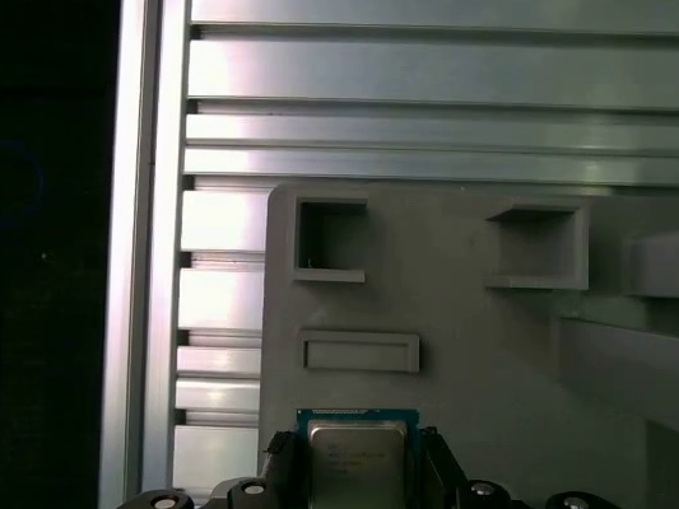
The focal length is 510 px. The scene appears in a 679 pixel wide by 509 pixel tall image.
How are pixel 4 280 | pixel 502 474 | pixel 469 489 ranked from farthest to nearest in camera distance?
pixel 4 280 > pixel 502 474 > pixel 469 489

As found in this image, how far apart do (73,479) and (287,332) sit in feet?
3.555

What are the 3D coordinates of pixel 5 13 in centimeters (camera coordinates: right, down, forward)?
(-75.8, -54.9, 111.4)

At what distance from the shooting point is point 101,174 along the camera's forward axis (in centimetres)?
110.7

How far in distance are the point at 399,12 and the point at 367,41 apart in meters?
0.022

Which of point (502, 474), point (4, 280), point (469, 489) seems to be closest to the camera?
point (469, 489)

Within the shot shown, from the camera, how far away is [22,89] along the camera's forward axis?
3.639ft

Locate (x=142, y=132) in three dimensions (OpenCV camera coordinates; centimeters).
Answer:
(-10.3, -6.3, 25.9)

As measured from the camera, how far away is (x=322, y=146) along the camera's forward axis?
0.259m

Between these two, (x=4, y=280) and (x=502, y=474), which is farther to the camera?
(x=4, y=280)

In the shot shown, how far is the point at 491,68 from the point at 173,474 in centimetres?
26.4

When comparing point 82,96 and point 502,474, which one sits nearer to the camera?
point 502,474

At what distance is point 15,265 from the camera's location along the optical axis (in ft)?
3.594

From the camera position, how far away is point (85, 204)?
3.622ft

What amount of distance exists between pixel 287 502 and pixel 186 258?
0.172 metres

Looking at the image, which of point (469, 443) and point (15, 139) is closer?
point (469, 443)

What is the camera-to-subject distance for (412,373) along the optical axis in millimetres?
247

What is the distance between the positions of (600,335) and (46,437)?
1.196m

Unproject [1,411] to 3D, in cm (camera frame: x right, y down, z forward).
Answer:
(-73.5, 34.3, 107.1)

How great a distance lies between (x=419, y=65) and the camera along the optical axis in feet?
0.857

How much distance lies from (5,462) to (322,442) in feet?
4.036

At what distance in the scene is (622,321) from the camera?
0.250 meters

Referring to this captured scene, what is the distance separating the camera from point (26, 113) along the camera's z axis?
3.637 feet
